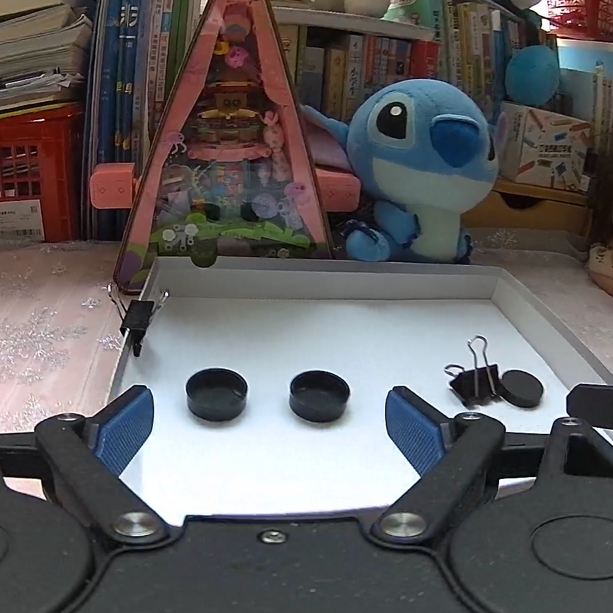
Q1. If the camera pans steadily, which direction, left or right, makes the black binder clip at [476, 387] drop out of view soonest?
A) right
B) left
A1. B

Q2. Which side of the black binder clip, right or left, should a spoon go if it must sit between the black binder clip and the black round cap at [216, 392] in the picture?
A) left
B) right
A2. A

